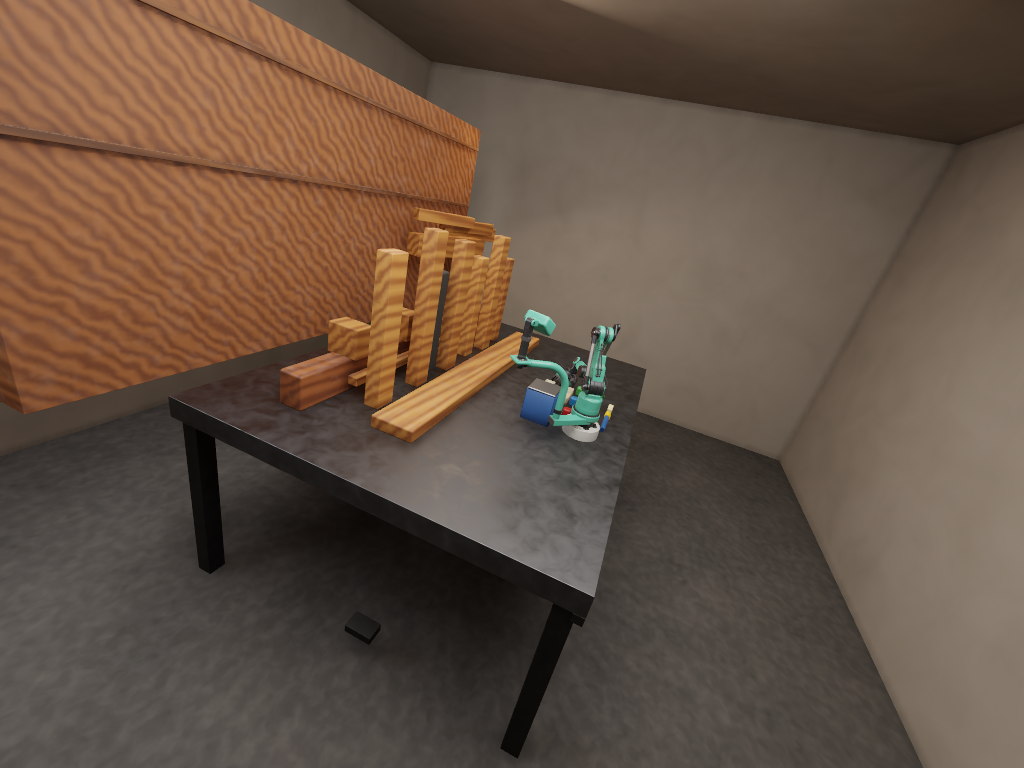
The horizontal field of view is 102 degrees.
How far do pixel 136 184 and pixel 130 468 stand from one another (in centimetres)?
144.8

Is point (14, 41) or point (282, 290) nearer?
point (14, 41)

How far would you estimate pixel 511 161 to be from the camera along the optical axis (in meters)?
3.630

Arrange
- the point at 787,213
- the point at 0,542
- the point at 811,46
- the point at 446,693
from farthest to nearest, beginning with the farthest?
1. the point at 787,213
2. the point at 811,46
3. the point at 0,542
4. the point at 446,693

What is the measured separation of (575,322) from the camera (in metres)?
3.870

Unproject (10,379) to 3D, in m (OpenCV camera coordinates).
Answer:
(-1.312, -0.012, 1.088)

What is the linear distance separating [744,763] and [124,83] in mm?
2750

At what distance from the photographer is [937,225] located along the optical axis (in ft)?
8.451

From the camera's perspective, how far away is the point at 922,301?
2458 millimetres

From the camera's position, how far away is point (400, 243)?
2.412 m

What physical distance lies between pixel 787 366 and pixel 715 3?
8.457 ft

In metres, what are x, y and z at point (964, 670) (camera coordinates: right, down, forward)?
(1.622, 1.027, 1.490)

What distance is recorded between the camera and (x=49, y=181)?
102.1 centimetres

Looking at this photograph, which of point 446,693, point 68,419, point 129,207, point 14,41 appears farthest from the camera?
point 68,419

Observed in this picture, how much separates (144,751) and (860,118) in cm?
438.5

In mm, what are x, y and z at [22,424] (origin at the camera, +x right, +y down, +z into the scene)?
(-2240, 185, 1903)

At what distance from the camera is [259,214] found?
1.554 metres

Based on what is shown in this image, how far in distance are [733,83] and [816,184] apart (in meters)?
1.005

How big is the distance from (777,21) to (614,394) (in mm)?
1752

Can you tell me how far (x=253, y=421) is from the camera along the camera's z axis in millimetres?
1267

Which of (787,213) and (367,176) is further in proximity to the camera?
(787,213)

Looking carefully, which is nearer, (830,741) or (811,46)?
(830,741)

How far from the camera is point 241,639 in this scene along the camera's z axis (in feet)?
4.607
